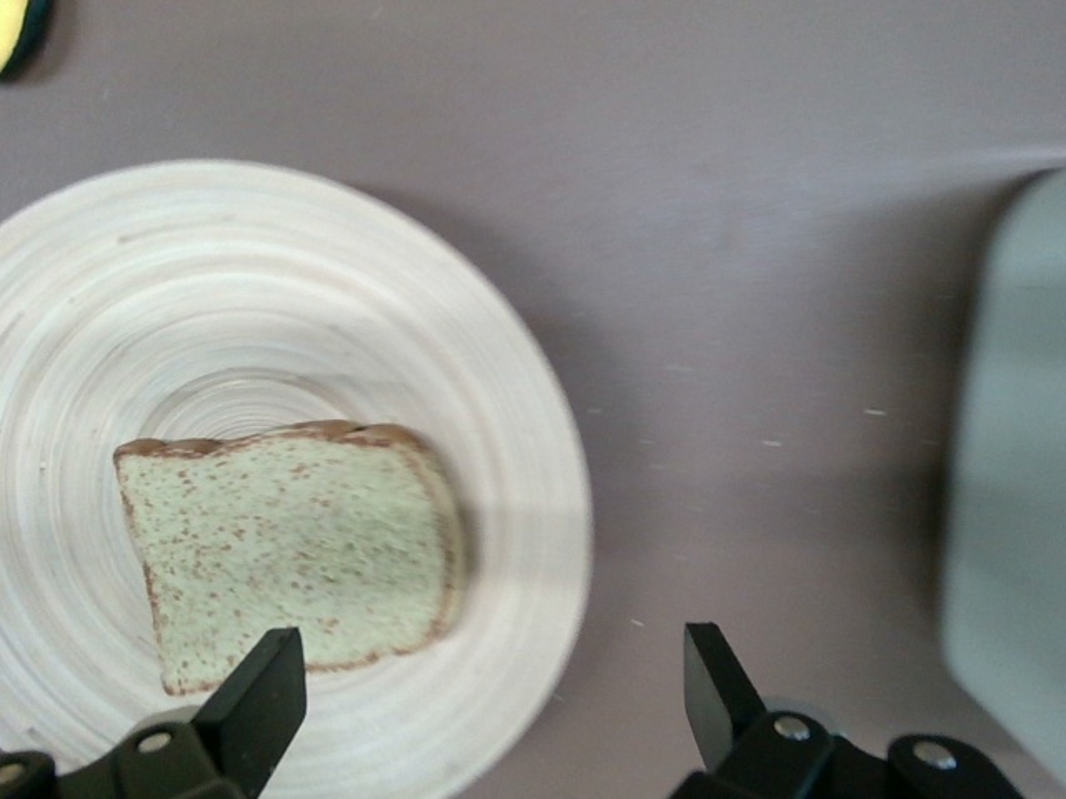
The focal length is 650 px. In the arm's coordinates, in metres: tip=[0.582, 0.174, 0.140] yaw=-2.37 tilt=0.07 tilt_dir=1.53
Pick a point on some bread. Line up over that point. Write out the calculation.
Bread: at (320, 528)
Where the gripper would land: (521, 501)
Gap right in the image ≈ -0.090 m
Gap up in the image ≈ -0.015 m
Image right, in the arm's axes = (cos(yaw), sin(yaw)) = (cos(-2.37), sin(-2.37)) = (-0.717, -0.697)
Image up, in the arm's axes = (-sin(yaw), cos(yaw)) = (0.697, -0.717)
Move = gap right * image right + gap up * image up = -0.090 * (-0.717, -0.697) + (-0.015) * (0.697, -0.717) = (0.054, 0.073) m
Target = tip + move = (0.582, 0.174) + (0.054, 0.073) = (0.636, 0.247) m
Length of the move = sqrt(0.054^2 + 0.073^2) = 0.091 m
Lined up before moving (within 0.02 m)? 0.091 >= 0.02, so no
